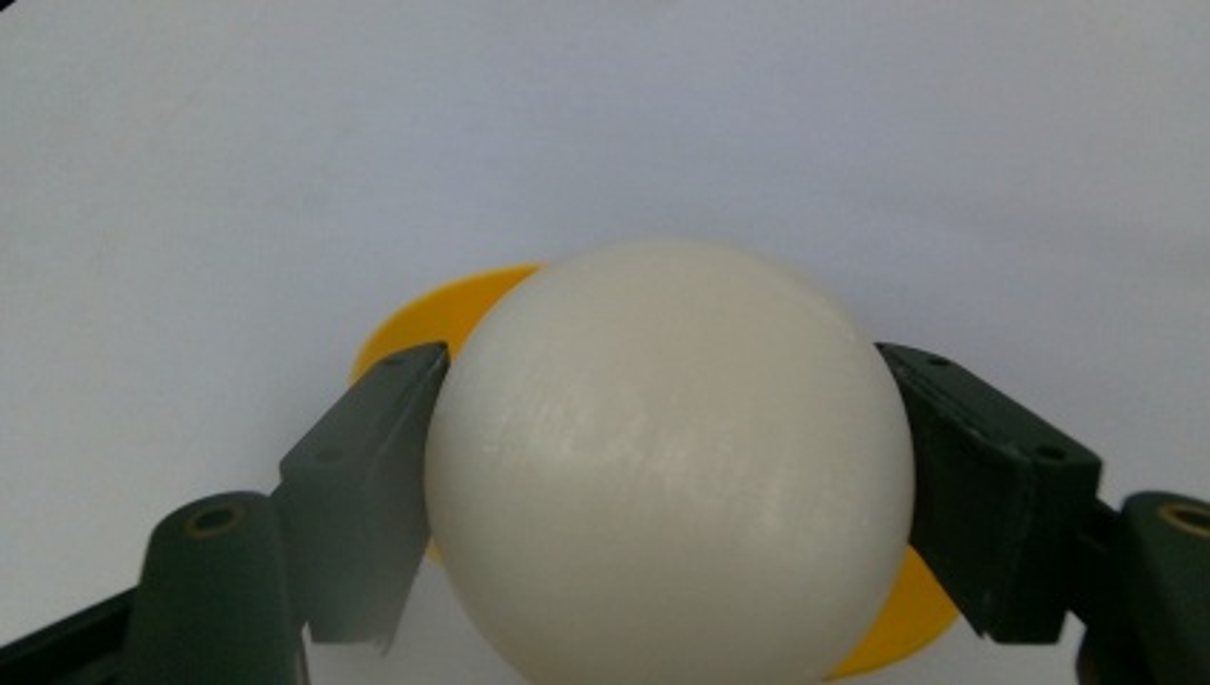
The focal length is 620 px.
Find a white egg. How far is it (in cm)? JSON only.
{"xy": [669, 463], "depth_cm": 6.9}
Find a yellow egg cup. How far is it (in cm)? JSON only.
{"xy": [443, 315], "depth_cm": 14.4}
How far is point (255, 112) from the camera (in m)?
0.26
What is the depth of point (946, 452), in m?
0.08
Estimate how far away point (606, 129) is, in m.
0.23
